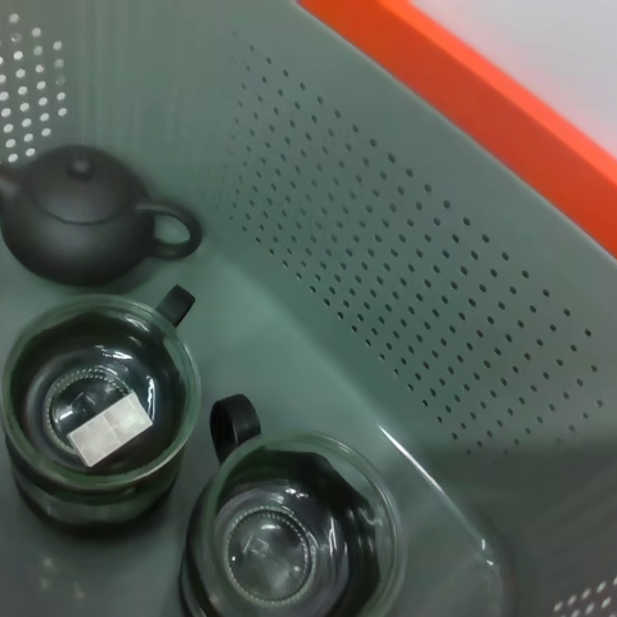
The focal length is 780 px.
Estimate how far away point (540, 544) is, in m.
0.344
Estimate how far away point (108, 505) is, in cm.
31.6
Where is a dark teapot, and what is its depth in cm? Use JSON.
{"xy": [77, 215], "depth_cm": 39.0}
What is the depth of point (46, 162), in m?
0.400
